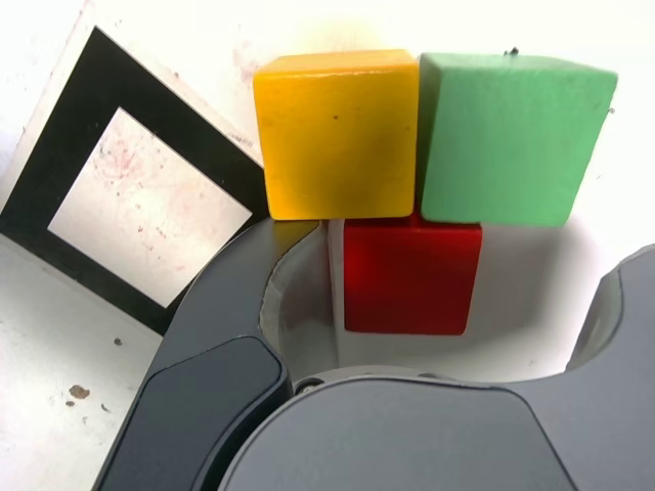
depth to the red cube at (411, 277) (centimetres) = 11.4
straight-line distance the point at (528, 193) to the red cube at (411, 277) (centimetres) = 3.7
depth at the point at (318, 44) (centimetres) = 12.8
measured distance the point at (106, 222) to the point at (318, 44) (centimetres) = 11.4
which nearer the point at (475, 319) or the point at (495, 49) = point at (495, 49)
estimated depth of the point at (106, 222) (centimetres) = 16.9
